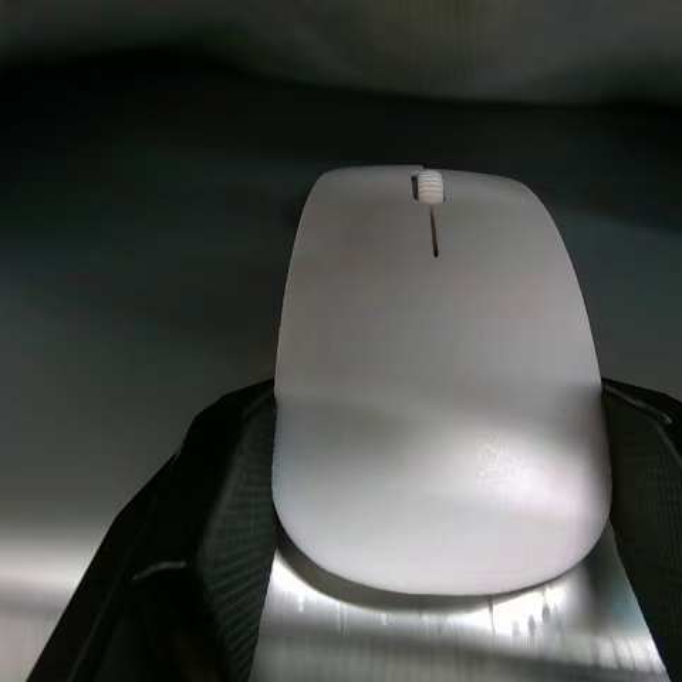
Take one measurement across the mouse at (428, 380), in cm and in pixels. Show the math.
True span ≈ 5.3 cm
Endpoints: (274, 380), (600, 380)
Span in the image = 600 − 274 = 326 px
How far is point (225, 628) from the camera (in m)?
0.066
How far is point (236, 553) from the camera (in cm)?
6.9
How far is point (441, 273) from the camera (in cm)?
10.4
